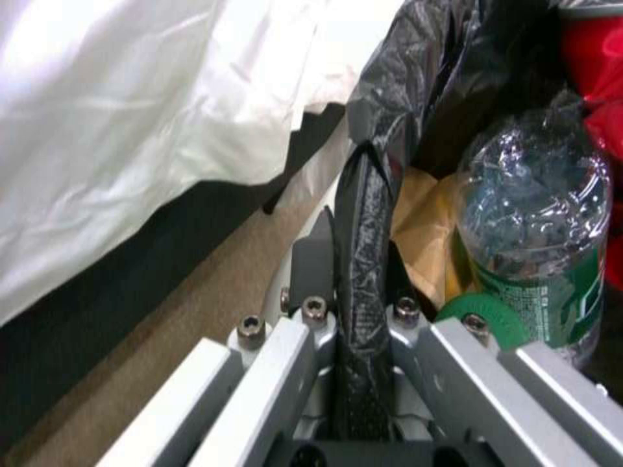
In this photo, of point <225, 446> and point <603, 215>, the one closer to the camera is point <225, 446>.
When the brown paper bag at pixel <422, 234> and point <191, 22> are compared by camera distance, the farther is the brown paper bag at pixel <422, 234>.
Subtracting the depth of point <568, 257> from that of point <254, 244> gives 20.9 in.
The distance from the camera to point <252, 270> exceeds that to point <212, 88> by 18.3 in.
